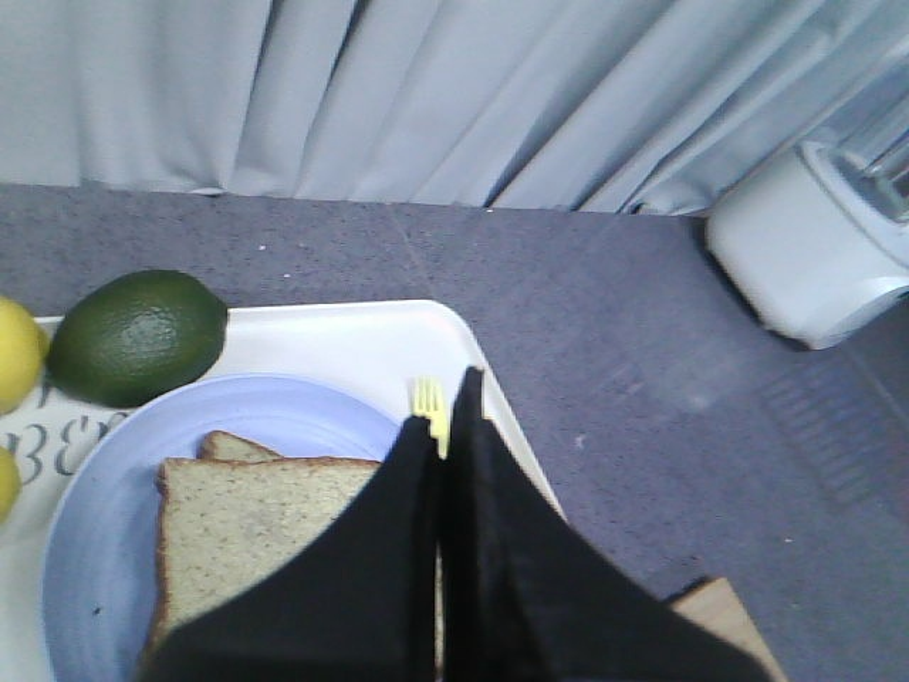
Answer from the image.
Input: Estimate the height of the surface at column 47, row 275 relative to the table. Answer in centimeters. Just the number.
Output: 0.0
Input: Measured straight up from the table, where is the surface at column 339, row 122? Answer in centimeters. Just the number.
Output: 9.1
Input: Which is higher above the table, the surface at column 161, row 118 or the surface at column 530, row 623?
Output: surface at column 530, row 623
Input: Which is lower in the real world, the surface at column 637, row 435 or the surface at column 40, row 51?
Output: surface at column 637, row 435
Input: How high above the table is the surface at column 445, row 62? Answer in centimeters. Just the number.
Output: 15.5
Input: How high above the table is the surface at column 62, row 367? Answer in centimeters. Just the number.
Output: 3.9
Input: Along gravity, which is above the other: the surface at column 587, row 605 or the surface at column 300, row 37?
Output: surface at column 587, row 605
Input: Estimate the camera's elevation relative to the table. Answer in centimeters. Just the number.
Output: 37.0
